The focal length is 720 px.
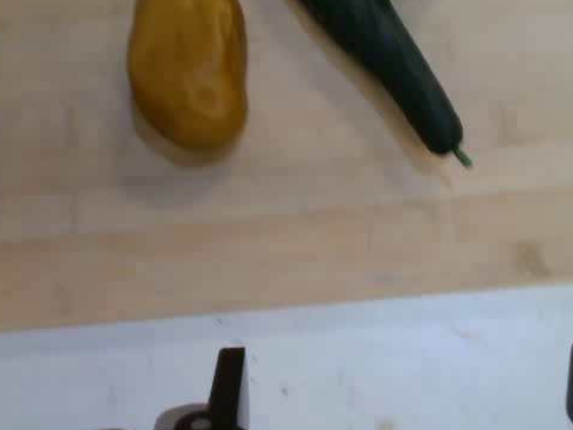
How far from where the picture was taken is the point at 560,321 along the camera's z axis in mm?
373

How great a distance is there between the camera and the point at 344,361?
37.4cm

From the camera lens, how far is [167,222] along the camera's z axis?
0.395 metres

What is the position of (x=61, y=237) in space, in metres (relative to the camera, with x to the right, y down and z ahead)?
(-0.124, 0.013, 0.396)

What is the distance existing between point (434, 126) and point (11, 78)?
23.8 centimetres

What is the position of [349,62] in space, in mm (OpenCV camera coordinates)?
(35, -85, 406)

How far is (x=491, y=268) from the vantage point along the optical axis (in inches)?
14.99

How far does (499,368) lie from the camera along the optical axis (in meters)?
0.369

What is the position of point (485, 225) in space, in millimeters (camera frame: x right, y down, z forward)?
(105, 6, 386)

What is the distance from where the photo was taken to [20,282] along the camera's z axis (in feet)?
1.284

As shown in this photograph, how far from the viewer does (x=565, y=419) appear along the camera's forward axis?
1.187 ft

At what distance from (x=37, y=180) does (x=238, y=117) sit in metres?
0.124

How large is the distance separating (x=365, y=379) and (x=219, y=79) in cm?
16.9

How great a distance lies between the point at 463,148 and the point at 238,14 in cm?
13.9

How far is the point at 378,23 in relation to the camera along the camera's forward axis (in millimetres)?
378

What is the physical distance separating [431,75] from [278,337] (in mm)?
158

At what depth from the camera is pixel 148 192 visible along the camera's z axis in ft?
1.308

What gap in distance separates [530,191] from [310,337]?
140 mm
